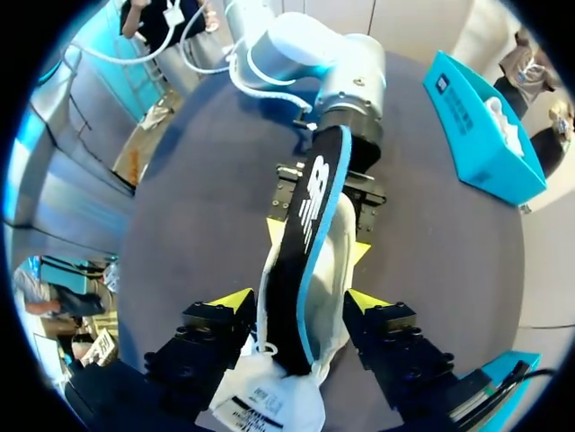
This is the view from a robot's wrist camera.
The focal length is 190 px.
Operator: i need the depth for the insole at (305, 217)
Use a full sentence.
Robot: The z-distance from the camera to the insole at (305, 217) is 12.3 centimeters.
Operator: The spot at (201, 285): more than 50 centimeters from the lens or not? Reply YES or NO.
Robot: NO
Operator: From where the camera sits, does the spot at (168, 201) lie nearer than the spot at (154, 125)? Reply YES or NO.
Robot: YES
Operator: Which is farther out, the spot at (235, 274) or the spot at (147, 175)? Use a full sentence.
Robot: Between the spot at (235, 274) and the spot at (147, 175), the one lying at greater depth is the spot at (147, 175).
